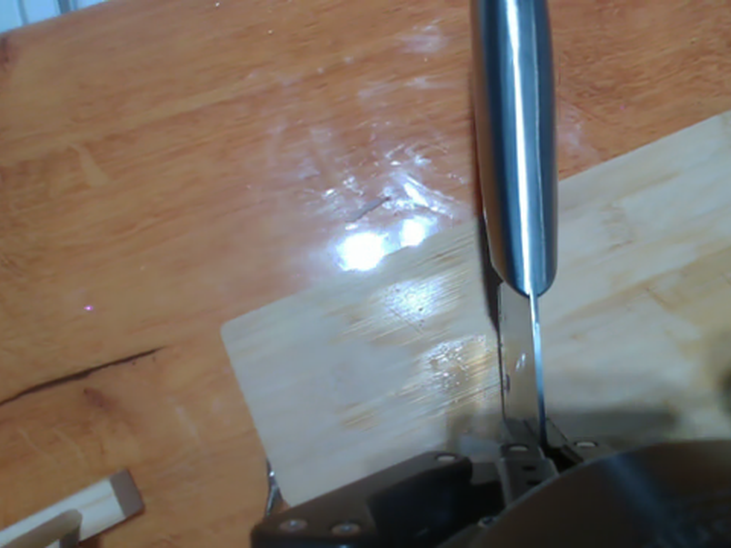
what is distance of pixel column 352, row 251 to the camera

Its depth is about 31.8 cm.

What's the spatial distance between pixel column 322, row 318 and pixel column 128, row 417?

Approximately 10.2 cm.

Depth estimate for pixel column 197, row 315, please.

About 32.2 cm from the camera.

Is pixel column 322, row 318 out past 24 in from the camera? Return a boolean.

False

